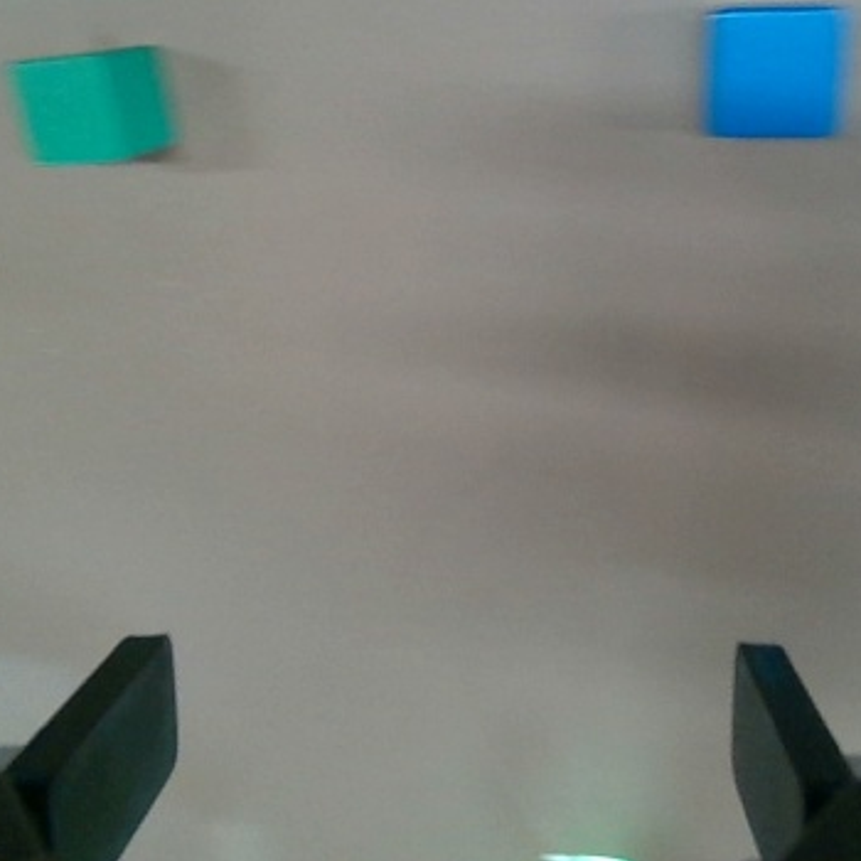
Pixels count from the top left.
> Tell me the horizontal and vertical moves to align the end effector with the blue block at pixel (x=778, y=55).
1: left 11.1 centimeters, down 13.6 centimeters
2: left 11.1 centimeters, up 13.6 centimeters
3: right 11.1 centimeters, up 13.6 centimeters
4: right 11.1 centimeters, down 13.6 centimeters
3
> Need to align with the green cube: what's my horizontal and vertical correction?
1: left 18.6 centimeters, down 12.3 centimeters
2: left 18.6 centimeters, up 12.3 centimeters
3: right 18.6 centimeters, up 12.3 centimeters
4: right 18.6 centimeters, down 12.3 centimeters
2
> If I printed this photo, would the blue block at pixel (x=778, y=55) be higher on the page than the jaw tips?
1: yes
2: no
1
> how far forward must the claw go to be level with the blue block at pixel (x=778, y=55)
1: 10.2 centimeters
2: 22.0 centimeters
2
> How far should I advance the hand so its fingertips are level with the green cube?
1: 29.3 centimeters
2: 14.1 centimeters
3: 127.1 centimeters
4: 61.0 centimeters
1
